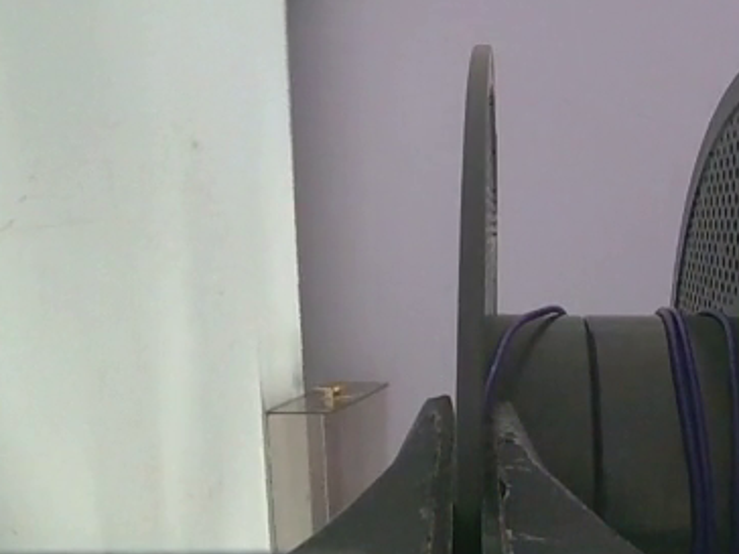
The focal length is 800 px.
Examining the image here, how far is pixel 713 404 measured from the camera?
0.524ft

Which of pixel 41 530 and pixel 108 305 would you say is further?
pixel 108 305

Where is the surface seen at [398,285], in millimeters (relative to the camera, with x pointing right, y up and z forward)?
(35, -7, 902)

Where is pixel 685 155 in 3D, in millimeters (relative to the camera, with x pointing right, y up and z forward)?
(320, 126, 776)

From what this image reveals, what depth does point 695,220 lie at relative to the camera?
0.215m

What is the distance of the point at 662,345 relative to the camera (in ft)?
0.572

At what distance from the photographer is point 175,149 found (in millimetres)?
667

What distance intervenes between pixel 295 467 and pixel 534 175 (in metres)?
0.390

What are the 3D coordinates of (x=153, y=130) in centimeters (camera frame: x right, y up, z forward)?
(-16.3, 11.2, 64.0)

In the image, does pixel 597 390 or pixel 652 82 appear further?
pixel 652 82

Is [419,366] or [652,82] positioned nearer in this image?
[652,82]

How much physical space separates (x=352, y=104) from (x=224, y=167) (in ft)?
0.740

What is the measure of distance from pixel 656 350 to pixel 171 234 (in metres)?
0.534

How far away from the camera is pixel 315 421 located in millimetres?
783

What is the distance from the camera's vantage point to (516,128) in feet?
2.754

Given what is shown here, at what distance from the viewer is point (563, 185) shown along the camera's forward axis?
2.707ft

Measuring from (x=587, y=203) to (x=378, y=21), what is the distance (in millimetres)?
305

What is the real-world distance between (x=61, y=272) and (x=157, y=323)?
104 mm

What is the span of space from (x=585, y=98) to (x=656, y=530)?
2.351 ft

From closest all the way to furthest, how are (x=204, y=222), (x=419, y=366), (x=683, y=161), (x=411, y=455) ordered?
1. (x=411, y=455)
2. (x=204, y=222)
3. (x=683, y=161)
4. (x=419, y=366)

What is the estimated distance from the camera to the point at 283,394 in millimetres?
817

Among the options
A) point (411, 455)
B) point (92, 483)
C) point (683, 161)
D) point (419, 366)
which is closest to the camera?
point (411, 455)

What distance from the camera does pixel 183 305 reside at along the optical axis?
2.193ft
